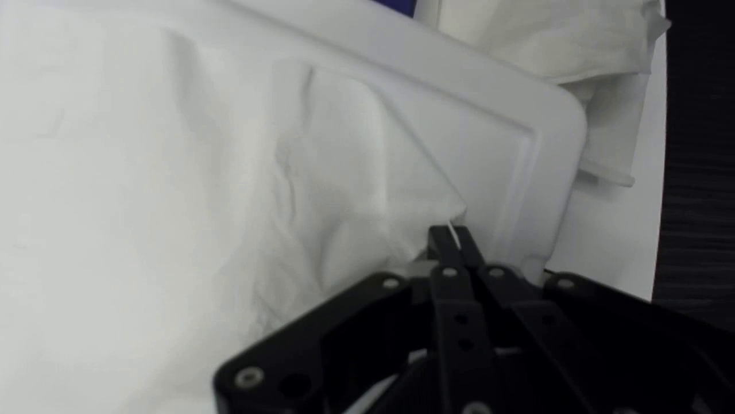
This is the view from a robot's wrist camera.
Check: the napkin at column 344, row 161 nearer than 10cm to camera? no
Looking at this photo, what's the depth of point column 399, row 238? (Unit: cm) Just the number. 16.5
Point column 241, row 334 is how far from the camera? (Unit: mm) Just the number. 157
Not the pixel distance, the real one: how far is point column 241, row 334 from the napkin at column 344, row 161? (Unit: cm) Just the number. 7.6
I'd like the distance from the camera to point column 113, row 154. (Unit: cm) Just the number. 15.6
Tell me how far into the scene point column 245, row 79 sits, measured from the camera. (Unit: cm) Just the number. 16.1
